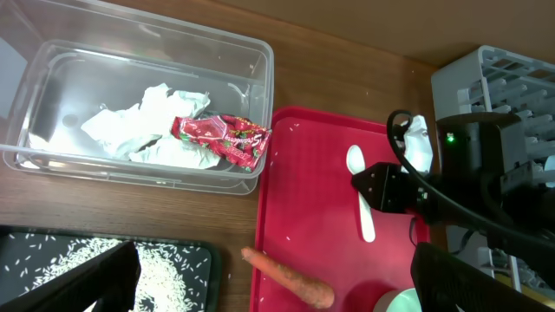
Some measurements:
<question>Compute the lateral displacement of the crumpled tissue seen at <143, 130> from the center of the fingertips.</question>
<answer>17.5 cm left</answer>
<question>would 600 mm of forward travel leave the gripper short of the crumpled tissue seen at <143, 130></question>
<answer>no</answer>
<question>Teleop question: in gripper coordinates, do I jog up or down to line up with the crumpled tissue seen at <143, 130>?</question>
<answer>down</answer>
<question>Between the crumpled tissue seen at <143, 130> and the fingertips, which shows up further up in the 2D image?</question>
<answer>the crumpled tissue seen at <143, 130></answer>
